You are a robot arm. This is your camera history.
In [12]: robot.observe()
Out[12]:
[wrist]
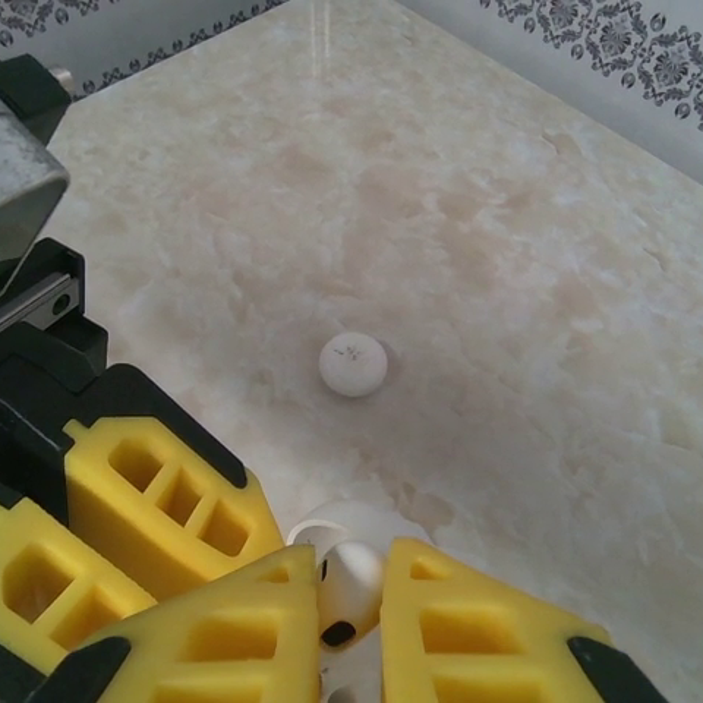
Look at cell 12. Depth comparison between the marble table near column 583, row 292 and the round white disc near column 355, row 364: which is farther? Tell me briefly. I'd go with the marble table.
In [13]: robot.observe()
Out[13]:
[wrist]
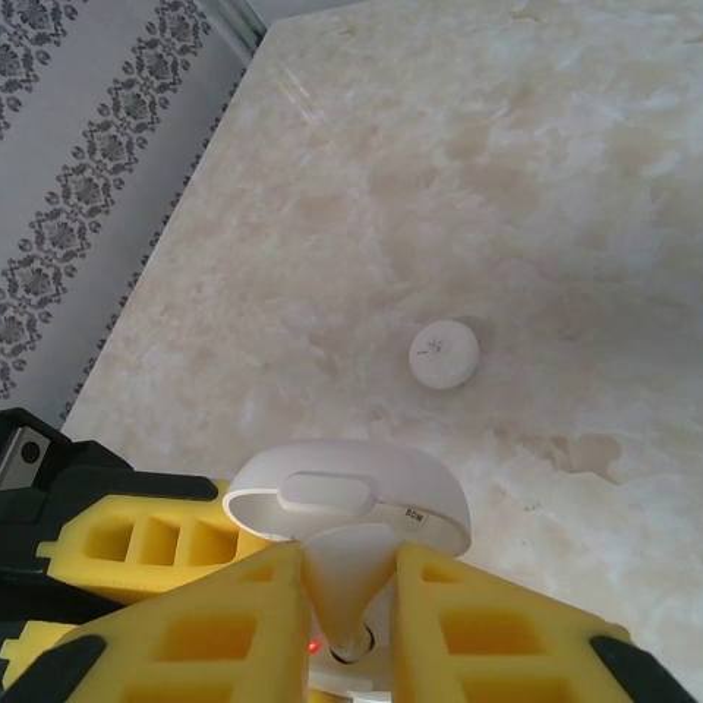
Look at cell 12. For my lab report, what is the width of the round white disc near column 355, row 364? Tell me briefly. I'd say 5.0 centimeters.
